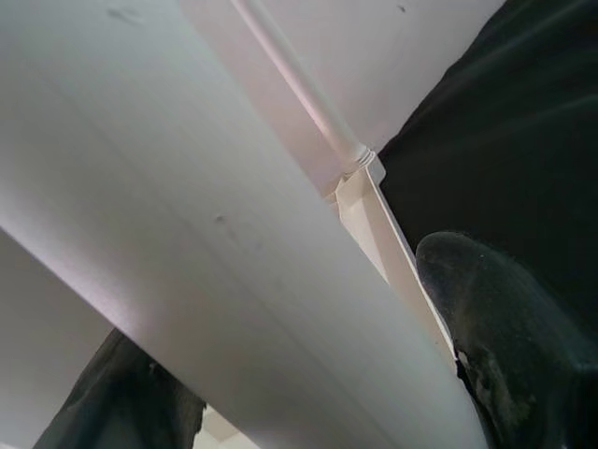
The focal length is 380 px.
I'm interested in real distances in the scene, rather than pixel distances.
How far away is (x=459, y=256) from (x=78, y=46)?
0.250 ft

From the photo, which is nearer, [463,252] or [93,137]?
[93,137]

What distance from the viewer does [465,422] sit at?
0.206 ft

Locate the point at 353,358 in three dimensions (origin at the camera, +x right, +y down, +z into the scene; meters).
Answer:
(0.009, 0.022, 0.058)

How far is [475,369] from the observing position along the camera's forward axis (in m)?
0.068

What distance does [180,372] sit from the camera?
6.3 cm

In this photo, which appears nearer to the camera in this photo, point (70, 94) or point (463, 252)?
point (70, 94)

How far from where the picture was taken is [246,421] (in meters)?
0.063

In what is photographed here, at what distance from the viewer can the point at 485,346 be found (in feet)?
0.217

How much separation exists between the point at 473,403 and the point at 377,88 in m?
0.511

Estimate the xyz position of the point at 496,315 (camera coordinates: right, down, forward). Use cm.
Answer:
(3.4, 1.7, 6.5)

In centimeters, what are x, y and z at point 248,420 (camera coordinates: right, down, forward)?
(-0.8, 3.4, 6.2)

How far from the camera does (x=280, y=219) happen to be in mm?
61

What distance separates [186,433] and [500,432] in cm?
5.4

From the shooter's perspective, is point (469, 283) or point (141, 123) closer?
point (141, 123)

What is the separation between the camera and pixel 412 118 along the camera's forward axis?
0.486 meters

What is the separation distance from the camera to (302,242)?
6.0 centimetres

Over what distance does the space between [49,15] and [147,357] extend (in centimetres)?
5.2

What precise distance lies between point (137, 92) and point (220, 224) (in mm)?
22

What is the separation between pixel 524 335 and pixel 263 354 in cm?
4.1

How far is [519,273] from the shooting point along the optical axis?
0.064 metres
